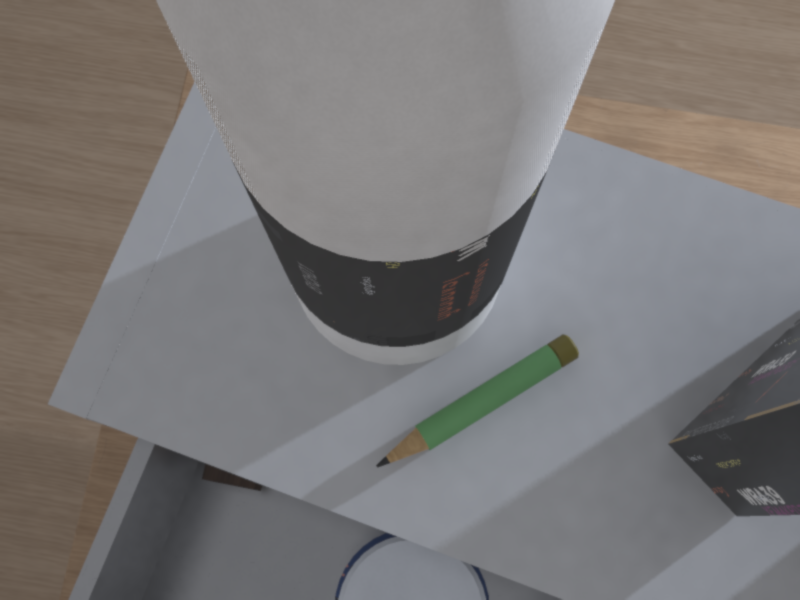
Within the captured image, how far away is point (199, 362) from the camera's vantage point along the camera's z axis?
38.6cm

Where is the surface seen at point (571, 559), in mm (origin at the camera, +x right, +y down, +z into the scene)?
(66, 100, 367)

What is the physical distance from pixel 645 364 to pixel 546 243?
0.064m

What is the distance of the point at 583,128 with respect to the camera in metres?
1.024

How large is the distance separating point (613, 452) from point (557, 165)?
12.3 cm

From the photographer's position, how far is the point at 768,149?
1.017m

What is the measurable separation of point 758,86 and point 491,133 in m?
2.002

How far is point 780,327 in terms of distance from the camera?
1.271 ft

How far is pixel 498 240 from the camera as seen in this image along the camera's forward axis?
0.824 feet

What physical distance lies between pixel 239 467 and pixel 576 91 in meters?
0.236

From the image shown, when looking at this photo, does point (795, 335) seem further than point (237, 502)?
No

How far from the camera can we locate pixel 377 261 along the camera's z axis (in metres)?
0.234

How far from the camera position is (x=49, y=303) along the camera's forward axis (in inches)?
74.15

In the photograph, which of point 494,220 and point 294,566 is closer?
point 494,220

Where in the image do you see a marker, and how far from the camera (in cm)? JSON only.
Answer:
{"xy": [485, 398], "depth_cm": 37.0}

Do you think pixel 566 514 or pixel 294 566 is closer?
pixel 566 514

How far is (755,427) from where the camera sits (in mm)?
288

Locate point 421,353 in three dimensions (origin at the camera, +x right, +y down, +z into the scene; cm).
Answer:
(0.8, 2.1, 36.5)
